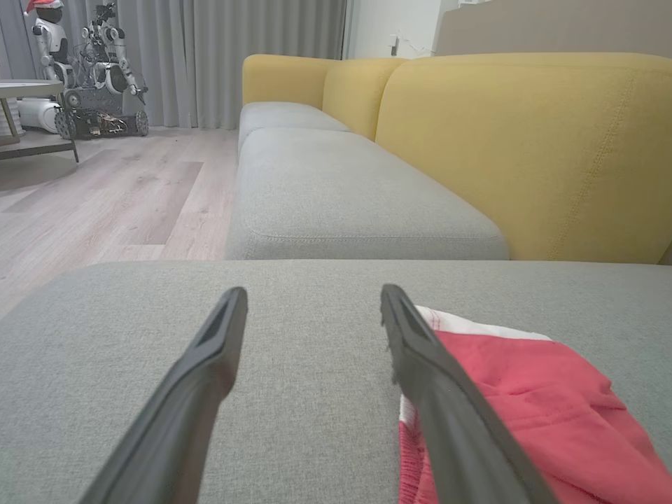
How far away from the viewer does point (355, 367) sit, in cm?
28.0

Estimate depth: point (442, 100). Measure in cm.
106.3

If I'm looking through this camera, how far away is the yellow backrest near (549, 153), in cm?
68.9

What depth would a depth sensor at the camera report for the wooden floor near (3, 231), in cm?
115.9

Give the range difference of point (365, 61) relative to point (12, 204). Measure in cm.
50.5

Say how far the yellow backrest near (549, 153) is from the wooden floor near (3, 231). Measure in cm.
172.0

